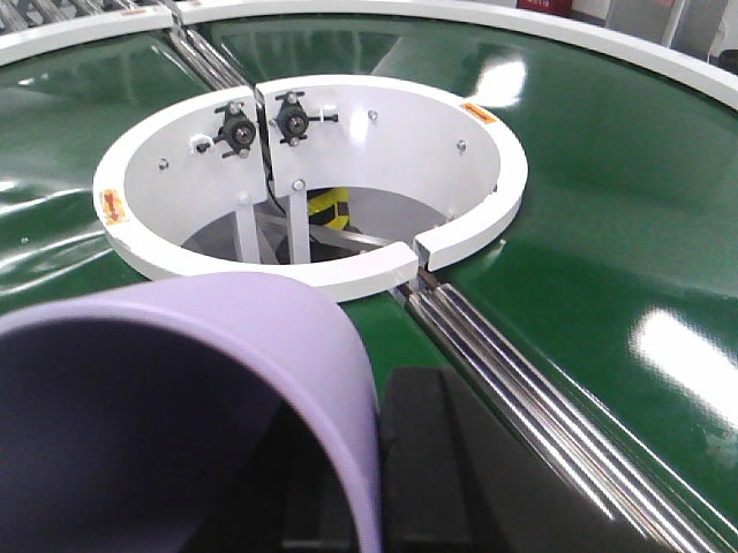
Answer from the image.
how much further is the point at (670,82) than the point at (579,280) from the cam
In centimetres, please. Number only.
50.4
What depth would a depth sensor at the camera report for the point at (164,431), in centimetres? Number only.
16.0
Is the point at (497,395) less than 80 cm out from the lens? Return a boolean.
True
